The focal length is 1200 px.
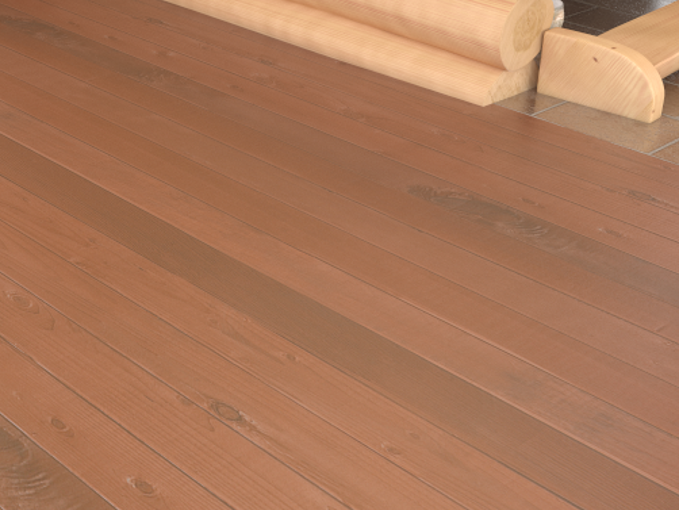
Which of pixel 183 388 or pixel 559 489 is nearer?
pixel 559 489

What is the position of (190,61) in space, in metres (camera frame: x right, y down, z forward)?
(-0.67, -0.86, 5.28)

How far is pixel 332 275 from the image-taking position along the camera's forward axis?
11.8 feet

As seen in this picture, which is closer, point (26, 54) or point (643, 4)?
point (26, 54)

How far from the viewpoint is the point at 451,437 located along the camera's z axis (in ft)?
9.64

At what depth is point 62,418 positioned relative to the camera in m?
2.89

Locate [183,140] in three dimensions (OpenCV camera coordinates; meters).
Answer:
(-0.59, -0.43, 4.47)

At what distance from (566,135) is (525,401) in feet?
6.10

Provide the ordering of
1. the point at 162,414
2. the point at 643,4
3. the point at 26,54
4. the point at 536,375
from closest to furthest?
the point at 162,414
the point at 536,375
the point at 26,54
the point at 643,4

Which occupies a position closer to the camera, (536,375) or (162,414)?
(162,414)

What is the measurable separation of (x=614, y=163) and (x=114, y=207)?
185 centimetres

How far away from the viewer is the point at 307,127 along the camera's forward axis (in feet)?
15.2

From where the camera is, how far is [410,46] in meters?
5.21

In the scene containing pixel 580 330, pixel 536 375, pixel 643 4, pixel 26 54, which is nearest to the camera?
pixel 536 375

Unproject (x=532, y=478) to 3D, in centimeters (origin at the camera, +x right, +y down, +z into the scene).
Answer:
(43, 50, 282)

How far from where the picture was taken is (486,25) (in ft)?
15.9

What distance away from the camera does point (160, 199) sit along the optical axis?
4002 millimetres

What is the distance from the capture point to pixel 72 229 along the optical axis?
3769 millimetres

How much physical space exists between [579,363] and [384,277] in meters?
0.64

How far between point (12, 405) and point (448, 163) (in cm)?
204

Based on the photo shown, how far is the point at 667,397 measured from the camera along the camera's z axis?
3155mm

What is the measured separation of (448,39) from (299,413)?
2.47 m

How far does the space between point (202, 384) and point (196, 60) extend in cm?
256
